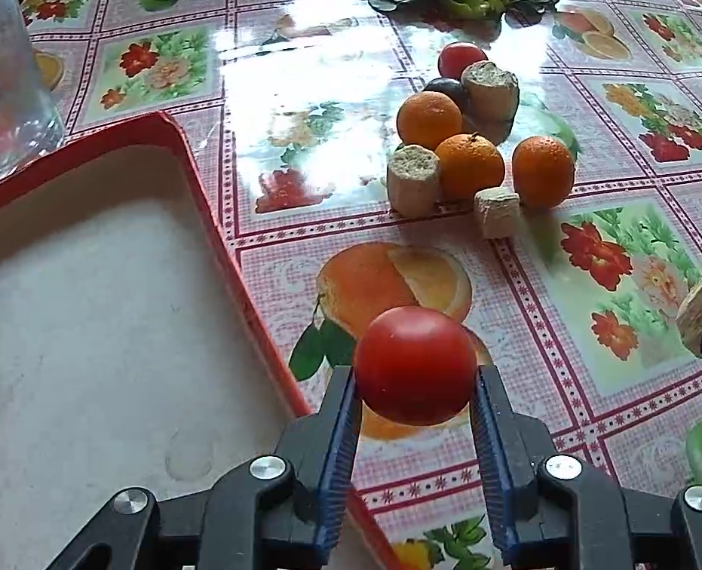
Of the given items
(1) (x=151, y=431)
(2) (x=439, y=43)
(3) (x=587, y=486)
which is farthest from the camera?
(2) (x=439, y=43)

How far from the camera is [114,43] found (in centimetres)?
31.5

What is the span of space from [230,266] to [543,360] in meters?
0.129

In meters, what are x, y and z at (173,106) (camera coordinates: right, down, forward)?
(-0.122, -0.116, 0.279)

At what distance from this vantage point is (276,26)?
32.3 centimetres

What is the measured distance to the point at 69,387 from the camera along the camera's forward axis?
0.559 feet

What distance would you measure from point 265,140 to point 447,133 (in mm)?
103

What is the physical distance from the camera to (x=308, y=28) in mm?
321

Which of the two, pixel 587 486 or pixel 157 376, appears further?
pixel 157 376

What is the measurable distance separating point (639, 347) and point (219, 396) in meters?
0.177

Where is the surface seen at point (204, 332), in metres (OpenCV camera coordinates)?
(-0.061, 0.020, 0.185)

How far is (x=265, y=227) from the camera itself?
21.8 cm

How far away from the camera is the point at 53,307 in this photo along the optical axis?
0.191 meters

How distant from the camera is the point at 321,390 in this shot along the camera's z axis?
17.3 centimetres

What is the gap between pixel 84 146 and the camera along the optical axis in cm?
21.7

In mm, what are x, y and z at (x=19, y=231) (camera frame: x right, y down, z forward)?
(-189, -26, 212)

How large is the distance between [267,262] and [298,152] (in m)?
0.075

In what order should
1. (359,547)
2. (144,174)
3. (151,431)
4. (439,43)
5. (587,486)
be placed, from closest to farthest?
1. (587,486)
2. (359,547)
3. (151,431)
4. (144,174)
5. (439,43)

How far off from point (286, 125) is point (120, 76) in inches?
6.36

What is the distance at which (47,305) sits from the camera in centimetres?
19.2

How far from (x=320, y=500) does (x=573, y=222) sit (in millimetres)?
196

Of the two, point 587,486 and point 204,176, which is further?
point 204,176

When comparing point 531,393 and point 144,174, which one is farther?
point 144,174
